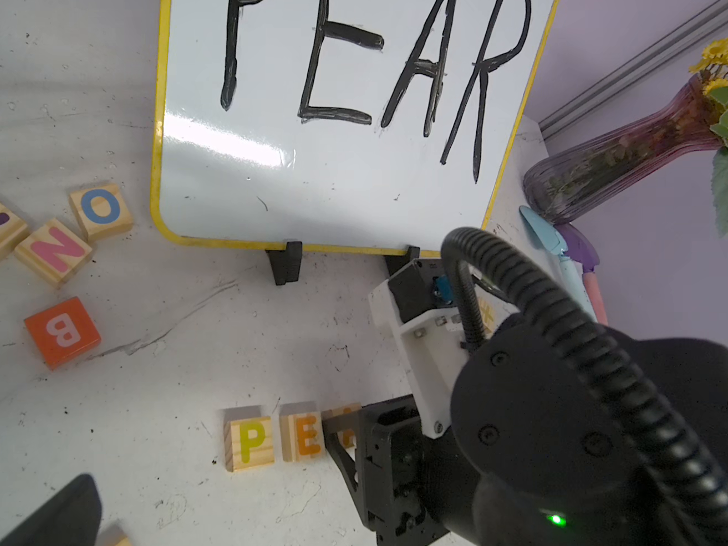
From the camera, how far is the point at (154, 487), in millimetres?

It's about 203 millimetres away.

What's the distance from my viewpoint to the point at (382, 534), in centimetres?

20.1 centimetres, roughly.

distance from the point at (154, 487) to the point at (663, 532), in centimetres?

roughly 23.0 centimetres

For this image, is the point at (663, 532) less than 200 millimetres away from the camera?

yes

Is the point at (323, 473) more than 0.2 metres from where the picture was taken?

yes

